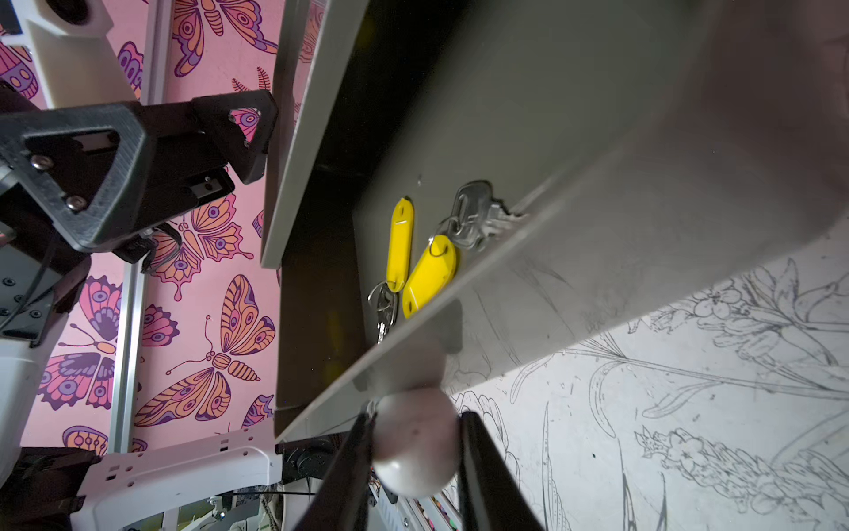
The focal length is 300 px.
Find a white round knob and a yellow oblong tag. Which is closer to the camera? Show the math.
White round knob: pixel (417, 425), depth ≈ 8.0 cm
Yellow oblong tag: pixel (396, 248), depth ≈ 17.9 cm
Compare the depths: 8.0 < 17.9
Answer: white round knob
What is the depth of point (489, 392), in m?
0.30
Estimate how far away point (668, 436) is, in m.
0.18
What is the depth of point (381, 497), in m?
0.44
